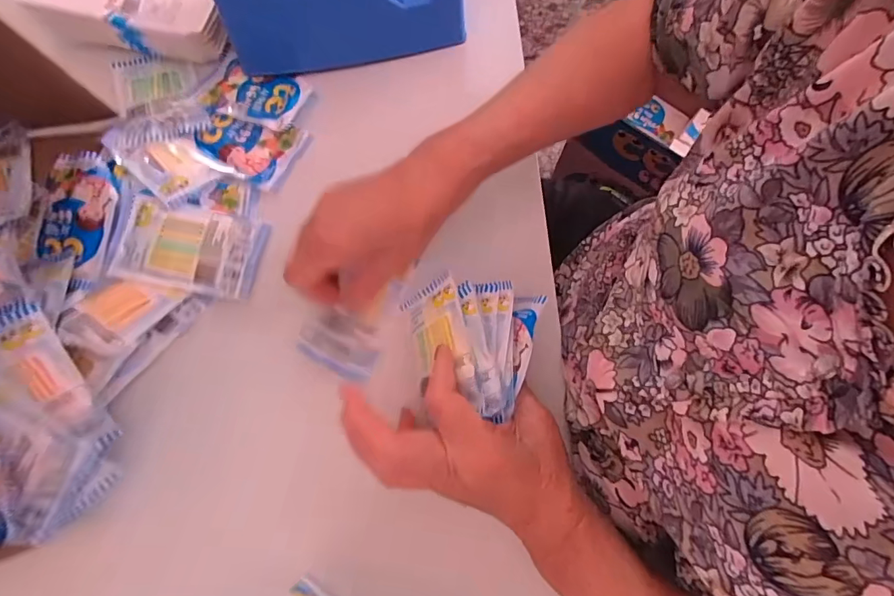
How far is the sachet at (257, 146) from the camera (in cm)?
39.2
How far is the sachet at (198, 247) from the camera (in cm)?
35.3
